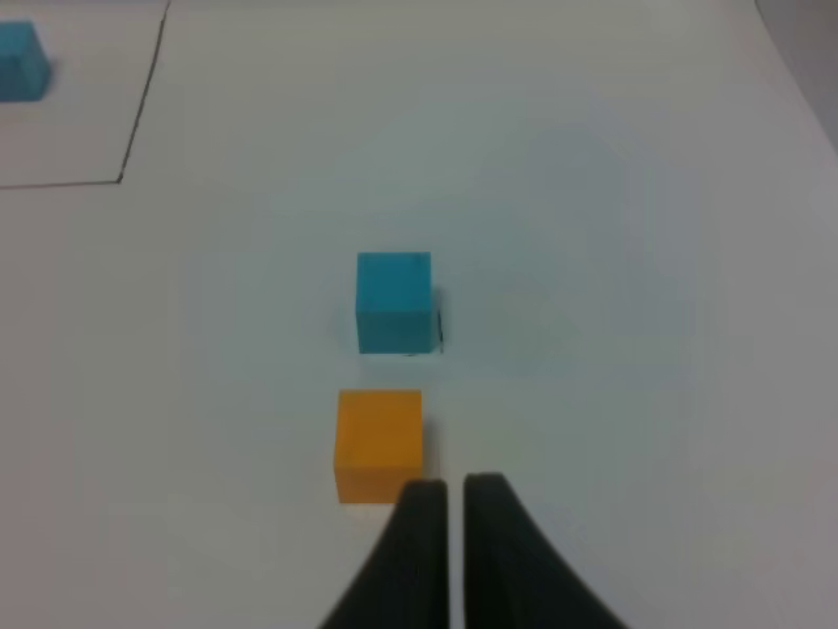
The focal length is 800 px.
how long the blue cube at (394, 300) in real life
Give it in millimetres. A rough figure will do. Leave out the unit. 55
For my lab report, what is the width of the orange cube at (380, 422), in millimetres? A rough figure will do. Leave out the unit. 40
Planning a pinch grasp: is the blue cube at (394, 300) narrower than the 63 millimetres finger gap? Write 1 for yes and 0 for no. 1
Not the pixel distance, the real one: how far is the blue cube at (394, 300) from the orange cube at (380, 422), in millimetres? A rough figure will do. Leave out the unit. 74
